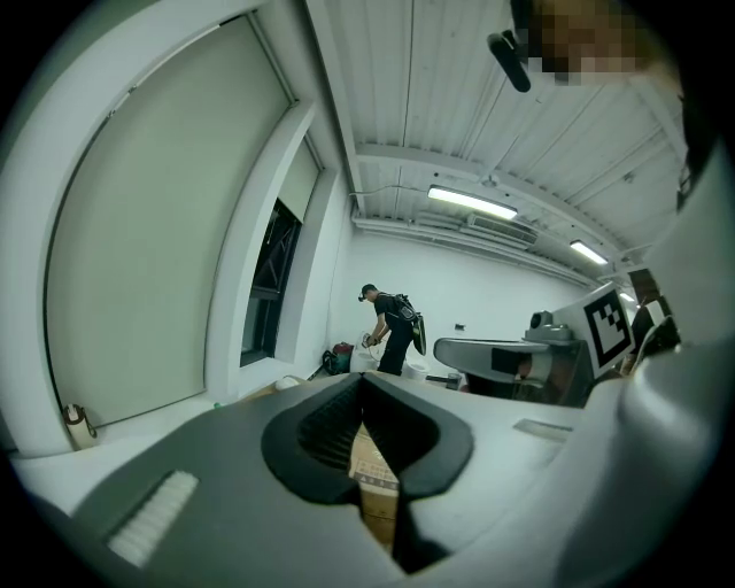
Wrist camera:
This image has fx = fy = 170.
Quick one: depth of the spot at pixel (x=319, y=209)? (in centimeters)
173.6cm.
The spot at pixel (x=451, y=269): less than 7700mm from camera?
Yes.
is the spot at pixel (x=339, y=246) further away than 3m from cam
No.
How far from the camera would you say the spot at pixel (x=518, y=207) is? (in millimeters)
1955mm.
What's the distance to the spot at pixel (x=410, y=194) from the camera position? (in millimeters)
2479mm.
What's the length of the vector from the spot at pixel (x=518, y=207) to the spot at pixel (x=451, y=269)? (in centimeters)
156.8cm.
